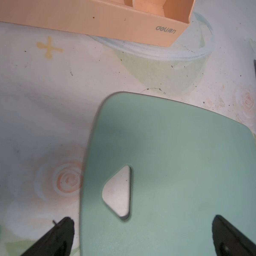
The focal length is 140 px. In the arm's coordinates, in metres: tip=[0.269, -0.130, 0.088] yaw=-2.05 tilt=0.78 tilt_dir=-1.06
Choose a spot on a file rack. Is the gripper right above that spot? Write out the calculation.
File rack: at (97, 20)
Going straight down, the gripper lands at: (111, 192)
Gap right in the picture: about -0.030 m
Gap up in the picture: about 0.168 m
Picture right, in the arm's axes = (cos(yaw), sin(yaw)) = (cos(-2.05), sin(-2.05)) = (-0.461, -0.887)
Picture up, in the arm's axes = (-sin(yaw), cos(yaw)) = (0.887, -0.461)
Move = gap right * picture right + gap up * picture up = -0.030 * (-0.461, -0.887) + 0.168 * (0.887, -0.461) = (0.163, -0.051) m
Target = tip + move = (0.269, -0.130) + (0.163, -0.051) = (0.432, -0.181) m
Distance to move = sqrt(0.163^2 + (-0.051)^2) = 0.171 m
Lined up (within 0.02 m)? 0.171 >= 0.02, so no
